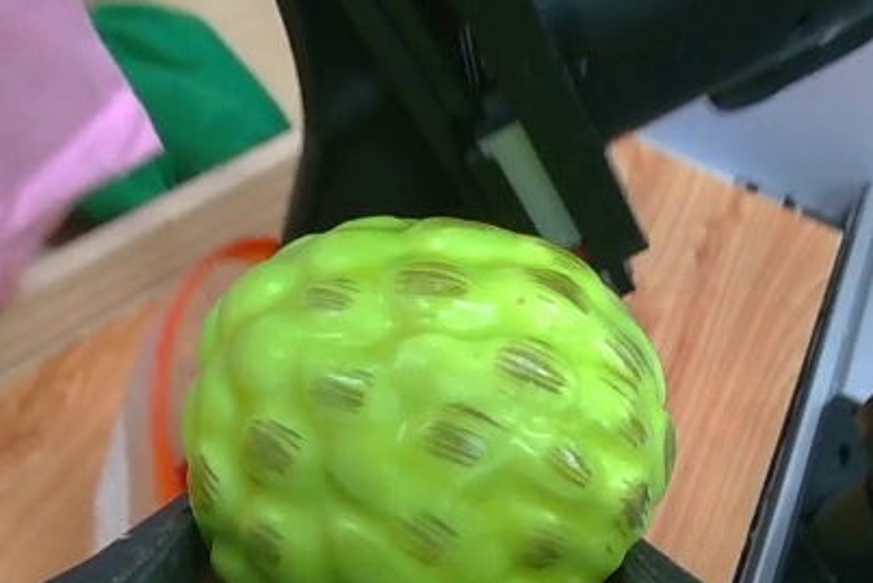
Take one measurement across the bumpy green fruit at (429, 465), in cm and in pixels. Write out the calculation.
Actual size ≈ 6.9 cm
Edges: (208, 316), (603, 582)
Apparent size = √((603 - 208)² + (582 - 316)²) = 476 px
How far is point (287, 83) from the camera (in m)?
0.58
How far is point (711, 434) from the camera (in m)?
0.49
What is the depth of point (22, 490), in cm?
42.2
